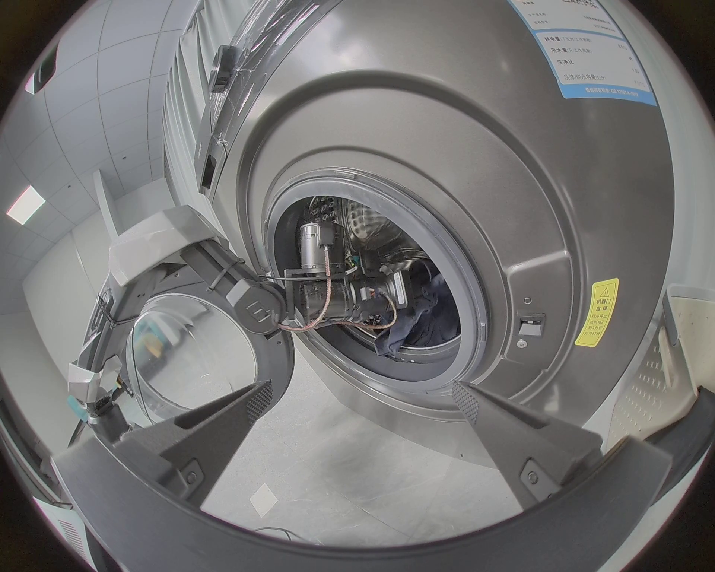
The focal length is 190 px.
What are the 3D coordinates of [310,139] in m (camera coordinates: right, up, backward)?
(-0.041, 0.125, -0.138)

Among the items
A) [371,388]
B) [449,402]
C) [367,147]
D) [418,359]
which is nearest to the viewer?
[367,147]

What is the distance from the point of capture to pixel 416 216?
0.120m

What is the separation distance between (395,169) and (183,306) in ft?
1.346

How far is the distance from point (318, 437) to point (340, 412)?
116 millimetres

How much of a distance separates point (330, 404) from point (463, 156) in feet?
2.522

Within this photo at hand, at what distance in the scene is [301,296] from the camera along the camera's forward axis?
219 mm

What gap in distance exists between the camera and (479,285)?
4.81 inches

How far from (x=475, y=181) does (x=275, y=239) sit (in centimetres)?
24.7

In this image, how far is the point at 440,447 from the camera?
13.48 inches

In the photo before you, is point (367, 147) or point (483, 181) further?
point (367, 147)

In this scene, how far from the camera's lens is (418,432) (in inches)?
13.73

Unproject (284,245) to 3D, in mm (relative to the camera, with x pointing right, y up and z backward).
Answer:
(-114, 62, -285)

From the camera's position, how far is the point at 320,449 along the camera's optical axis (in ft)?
1.599

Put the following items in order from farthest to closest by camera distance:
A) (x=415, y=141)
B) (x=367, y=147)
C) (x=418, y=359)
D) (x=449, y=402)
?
1. (x=418, y=359)
2. (x=449, y=402)
3. (x=367, y=147)
4. (x=415, y=141)

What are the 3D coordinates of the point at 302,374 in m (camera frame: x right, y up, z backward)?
(-0.260, -0.415, -0.838)

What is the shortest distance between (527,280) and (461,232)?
54mm

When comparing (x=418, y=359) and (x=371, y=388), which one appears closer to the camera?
(x=418, y=359)

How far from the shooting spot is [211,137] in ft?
0.602

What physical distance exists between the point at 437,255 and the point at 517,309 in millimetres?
72

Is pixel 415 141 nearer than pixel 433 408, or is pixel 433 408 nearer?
pixel 415 141

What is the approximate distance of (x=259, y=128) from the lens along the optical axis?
0.148m

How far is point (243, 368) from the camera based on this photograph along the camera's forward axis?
1.155ft
